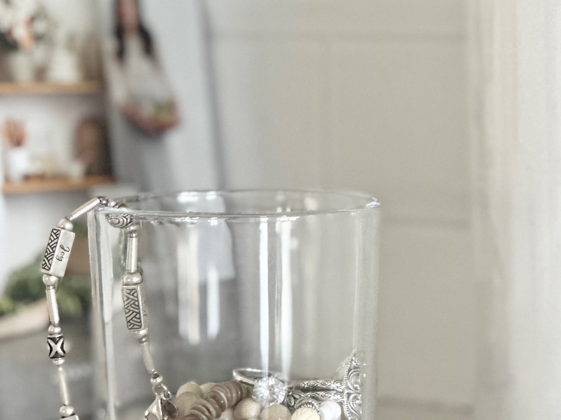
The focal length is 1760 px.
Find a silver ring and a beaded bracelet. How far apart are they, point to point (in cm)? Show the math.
Silver ring: pixel (255, 376), depth ≈ 50.8 cm
Beaded bracelet: pixel (132, 324), depth ≈ 50.7 cm
Gap in the image plane ≈ 3.8 cm
Depth gap = 50.8 − 50.7 = 0.1 cm
Straight-line distance = √(gap in the image plane² + depth gap²) = √(3.8² + 0.1²) = 3.8 cm
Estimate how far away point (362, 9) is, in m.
0.634
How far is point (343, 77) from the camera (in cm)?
64.4
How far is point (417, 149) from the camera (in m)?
0.627
